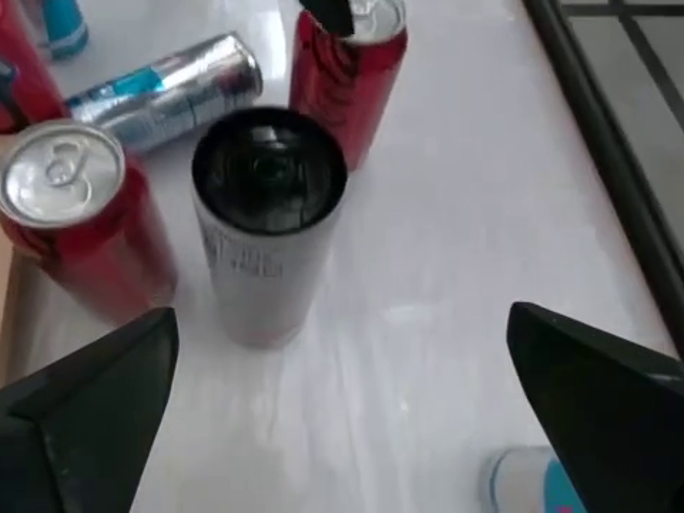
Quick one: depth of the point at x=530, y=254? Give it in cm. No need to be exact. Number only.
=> 36
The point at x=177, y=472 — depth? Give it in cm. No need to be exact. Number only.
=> 25
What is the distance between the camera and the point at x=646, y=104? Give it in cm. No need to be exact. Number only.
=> 185
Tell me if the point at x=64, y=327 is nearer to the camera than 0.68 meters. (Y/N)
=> Y
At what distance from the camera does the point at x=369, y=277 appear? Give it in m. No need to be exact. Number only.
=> 0.32
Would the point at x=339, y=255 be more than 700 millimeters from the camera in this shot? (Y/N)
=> N
